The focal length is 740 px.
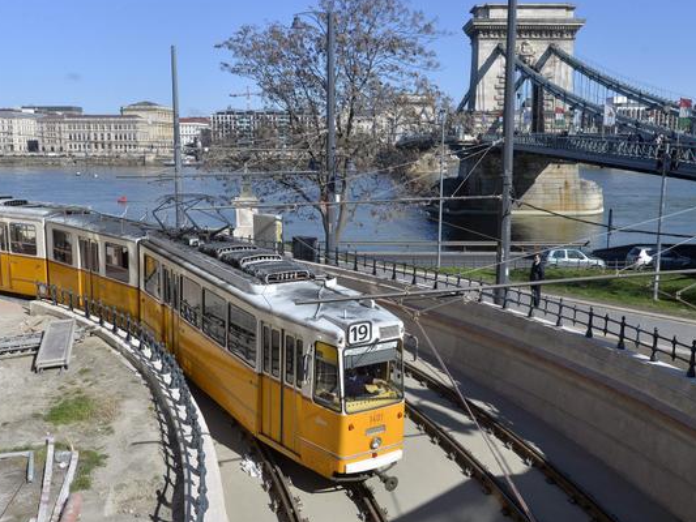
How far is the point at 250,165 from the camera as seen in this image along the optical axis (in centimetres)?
2698

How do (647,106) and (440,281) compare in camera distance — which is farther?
(647,106)

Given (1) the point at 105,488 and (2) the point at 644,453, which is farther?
(2) the point at 644,453

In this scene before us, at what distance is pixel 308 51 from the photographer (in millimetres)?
25883

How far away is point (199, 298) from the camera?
40.0 ft

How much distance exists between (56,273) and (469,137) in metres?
54.4

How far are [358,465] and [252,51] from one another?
19.4 meters

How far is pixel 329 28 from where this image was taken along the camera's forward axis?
19.3 meters

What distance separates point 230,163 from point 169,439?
18.0 m

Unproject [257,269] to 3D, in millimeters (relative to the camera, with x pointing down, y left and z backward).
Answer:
(127, 1358, -11235)

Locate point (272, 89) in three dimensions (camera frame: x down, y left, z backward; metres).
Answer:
(-6.10, 2.69, -26.50)

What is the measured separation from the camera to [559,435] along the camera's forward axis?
1403 cm

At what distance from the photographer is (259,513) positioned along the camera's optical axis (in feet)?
34.0

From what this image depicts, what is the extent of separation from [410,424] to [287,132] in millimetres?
15872

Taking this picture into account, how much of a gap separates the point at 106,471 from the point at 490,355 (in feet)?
31.4

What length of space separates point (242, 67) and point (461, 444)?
17778 millimetres

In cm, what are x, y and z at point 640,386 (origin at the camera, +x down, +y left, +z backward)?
(203, -472, -1195)

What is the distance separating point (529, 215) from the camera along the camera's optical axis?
220 ft

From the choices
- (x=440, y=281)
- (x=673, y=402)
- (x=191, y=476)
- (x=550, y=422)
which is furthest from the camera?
(x=440, y=281)

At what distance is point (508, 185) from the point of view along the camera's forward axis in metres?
13.7

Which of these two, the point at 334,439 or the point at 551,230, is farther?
the point at 551,230

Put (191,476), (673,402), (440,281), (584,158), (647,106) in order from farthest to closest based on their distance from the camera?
(647,106), (584,158), (440,281), (673,402), (191,476)

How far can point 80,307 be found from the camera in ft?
58.2
